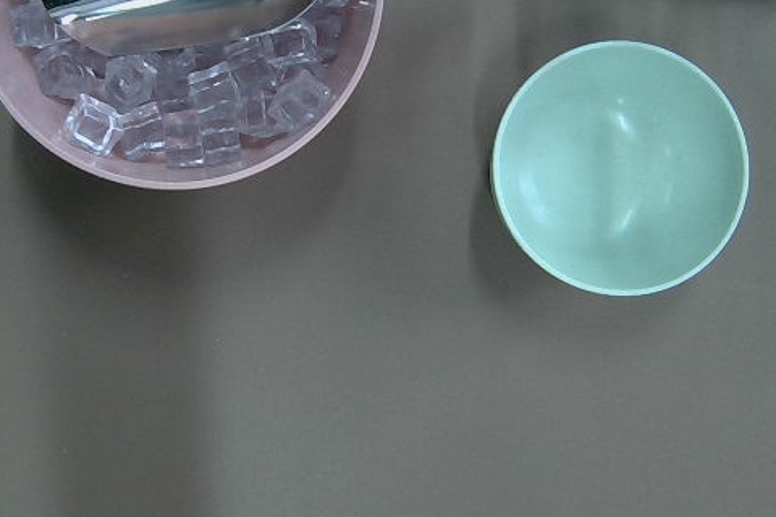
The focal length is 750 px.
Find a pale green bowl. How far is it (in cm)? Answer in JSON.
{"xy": [619, 154], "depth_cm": 44.0}
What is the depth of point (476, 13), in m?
0.45
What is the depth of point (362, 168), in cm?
44.6
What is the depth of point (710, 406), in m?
0.44
